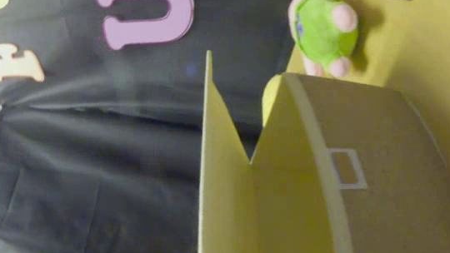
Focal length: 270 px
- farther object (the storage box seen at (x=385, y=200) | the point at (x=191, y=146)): point at (x=191, y=146)
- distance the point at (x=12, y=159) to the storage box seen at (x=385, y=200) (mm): 1299
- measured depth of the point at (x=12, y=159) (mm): 931
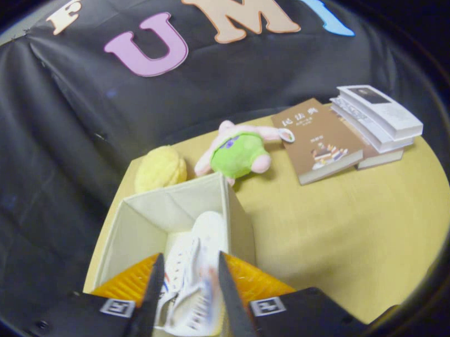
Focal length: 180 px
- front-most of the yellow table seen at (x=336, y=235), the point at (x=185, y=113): yellow table seen at (x=336, y=235)
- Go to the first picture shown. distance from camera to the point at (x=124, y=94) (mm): 1059
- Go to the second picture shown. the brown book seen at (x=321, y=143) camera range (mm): 380
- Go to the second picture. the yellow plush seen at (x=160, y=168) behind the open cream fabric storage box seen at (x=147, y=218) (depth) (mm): 143
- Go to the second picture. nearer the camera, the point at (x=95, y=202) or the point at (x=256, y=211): point at (x=256, y=211)
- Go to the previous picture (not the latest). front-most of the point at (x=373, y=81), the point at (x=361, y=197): point at (x=361, y=197)
